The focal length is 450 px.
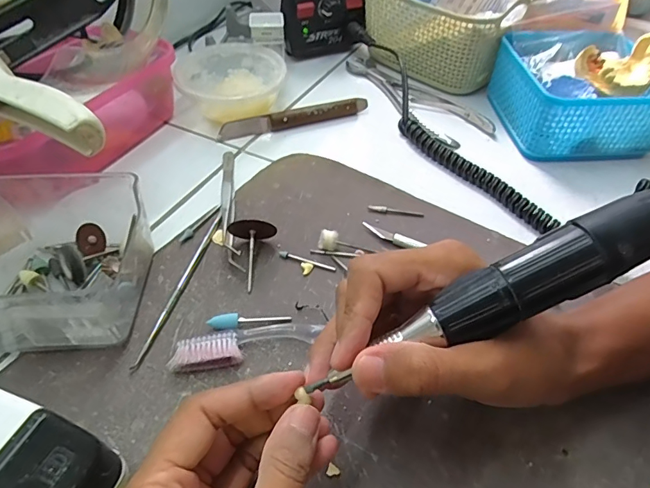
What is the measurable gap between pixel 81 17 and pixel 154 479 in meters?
0.345

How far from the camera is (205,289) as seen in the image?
0.989ft

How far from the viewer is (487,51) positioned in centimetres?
44.2

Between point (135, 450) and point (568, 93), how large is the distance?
0.447 metres

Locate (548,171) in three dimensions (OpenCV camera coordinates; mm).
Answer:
(202, -65, 396)

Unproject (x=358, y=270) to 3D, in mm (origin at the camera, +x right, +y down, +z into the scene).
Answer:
(15, 12, 196)

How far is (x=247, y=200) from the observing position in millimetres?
361

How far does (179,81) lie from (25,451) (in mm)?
327

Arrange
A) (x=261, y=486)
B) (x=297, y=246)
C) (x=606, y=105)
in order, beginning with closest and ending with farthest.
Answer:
1. (x=261, y=486)
2. (x=297, y=246)
3. (x=606, y=105)

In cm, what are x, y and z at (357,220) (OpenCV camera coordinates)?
(2.6, -1.8, 34.7)

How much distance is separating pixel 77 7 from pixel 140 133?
0.346 ft

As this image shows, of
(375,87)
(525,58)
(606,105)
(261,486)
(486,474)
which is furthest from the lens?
(375,87)

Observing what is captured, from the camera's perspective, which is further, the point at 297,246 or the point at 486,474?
the point at 297,246

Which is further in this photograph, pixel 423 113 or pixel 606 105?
pixel 423 113

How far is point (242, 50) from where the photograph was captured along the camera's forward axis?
45.9cm

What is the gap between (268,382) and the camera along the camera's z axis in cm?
19.3

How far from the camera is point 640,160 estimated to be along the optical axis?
405 mm

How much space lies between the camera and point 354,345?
18.7cm

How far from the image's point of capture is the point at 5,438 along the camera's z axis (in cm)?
17.2

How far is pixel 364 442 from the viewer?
23.5 cm

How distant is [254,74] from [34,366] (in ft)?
1.069

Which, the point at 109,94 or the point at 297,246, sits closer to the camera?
the point at 297,246

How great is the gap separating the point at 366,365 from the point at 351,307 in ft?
0.082
